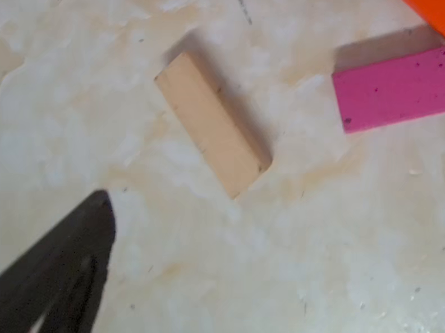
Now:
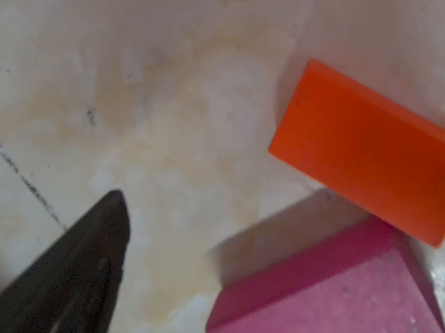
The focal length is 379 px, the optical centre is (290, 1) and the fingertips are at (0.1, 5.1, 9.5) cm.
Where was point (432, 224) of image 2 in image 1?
out of view
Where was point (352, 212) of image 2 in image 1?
[423, 41]
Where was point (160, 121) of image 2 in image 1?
out of view
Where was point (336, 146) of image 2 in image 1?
out of view
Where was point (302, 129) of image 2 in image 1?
out of view
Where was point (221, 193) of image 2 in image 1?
[348, 18]
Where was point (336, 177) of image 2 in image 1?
[426, 9]
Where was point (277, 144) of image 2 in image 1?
out of view
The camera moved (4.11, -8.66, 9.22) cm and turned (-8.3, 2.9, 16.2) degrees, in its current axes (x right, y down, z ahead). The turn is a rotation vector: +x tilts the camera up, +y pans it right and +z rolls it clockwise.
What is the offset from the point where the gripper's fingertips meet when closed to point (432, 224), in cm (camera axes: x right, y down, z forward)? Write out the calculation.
Match in image 1: out of view, so can't triangulate
Estimated depth ≈ 9.9 cm
Right of the camera ≈ 3.7 cm
Down from the camera ≈ 5.5 cm
From the fingertips = (right, down, depth) - fingertips = (3.7, 5.5, 9.9) - (0.1, 5.1, 9.5) = (3.6, 0.4, 0.4) cm
Would the fingertips close on that exact spot? maybe
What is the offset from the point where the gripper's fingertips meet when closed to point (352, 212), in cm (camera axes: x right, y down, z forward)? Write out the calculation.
Match in image 1: (423, 41)
Lens distortion: small
With the camera's turn undone = (423, 41) rotated by (8.3, -2.9, -16.2) degrees = (400, -49)
Parallax in y = -49 - 212 = -261 px
Pixels from centre = -49 - 1 = -50 px
Depth = (focal length × move down - pixels from centre × move ahead) / parallax = (379 × (-8.66) - (-50) × 9.22) / (-261) = (-3282.14 - (-461)) / (-261) = -2821.14 / (-261) = 10.8 cm
Right of the camera ≈ 1.8 cm
Down from the camera ≈ 5.6 cm
From the fingertips = (right, down, depth) - fingertips = (1.8, 5.6, 10.8) - (0.1, 5.1, 9.5) = (1.7, 0.5, 1.3) cm
Would the fingertips close on that exact spot? maybe
